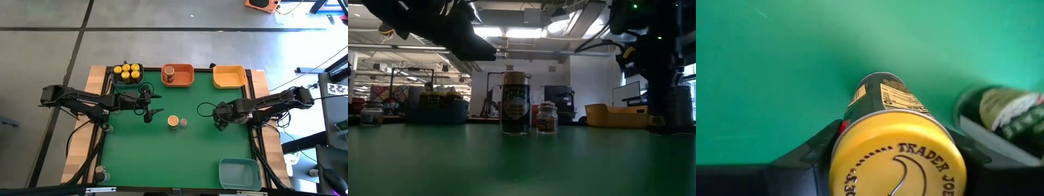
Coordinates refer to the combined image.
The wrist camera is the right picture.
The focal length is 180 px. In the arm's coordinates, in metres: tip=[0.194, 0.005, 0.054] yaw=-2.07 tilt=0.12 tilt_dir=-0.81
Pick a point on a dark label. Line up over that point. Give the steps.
Dark label: at (872, 100)
Where the gripper would land: (886, 127)
Error right in the image ~ -0.010 m
Error up in the image ~ 0.024 m
Image right, in the arm's axes = (cos(yaw), sin(yaw)) = (cos(-2.07), sin(-2.07)) = (-0.479, -0.878)
Image up, in the arm's axes = (-sin(yaw), cos(yaw)) = (0.878, -0.479)
Move = error right * image right + error up * image up = -0.010 * (-0.479, -0.878) + 0.024 * (0.878, -0.479) = (0.026, -0.003) m
Goal = tip + move = (0.194, 0.005) + (0.026, -0.003) = (0.220, 0.002) m
Length of the move = sqrt(0.026**2 + (-0.003)**2) = 0.026 m
Lined up before moving (within 0.02 m)? 0.026 >= 0.02, so no
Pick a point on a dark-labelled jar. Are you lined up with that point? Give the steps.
Dark-labelled jar: at (1000, 116)
Where the gripper would land: (886, 127)
Error right in the image ~ 0.092 m
Error up in the image ~ -0.001 m
Image right, in the arm's axes = (cos(yaw), sin(yaw)) = (cos(-2.07), sin(-2.07)) = (-0.479, -0.878)
Image up, in the arm's axes = (-sin(yaw), cos(yaw)) = (0.878, -0.479)
Move = error right * image right + error up * image up = 0.092 * (-0.479, -0.878) + (-0.001) * (0.878, -0.479) = (-0.045, -0.080) m
Goal = tip + move = (0.194, 0.005) + (-0.045, -0.080) = (0.149, -0.075) m
Length of the move = sqrt((-0.045)**2 + (-0.080)**2) = 0.092 m
Lined up (within 0.02 m)? 0.092 >= 0.02, so no
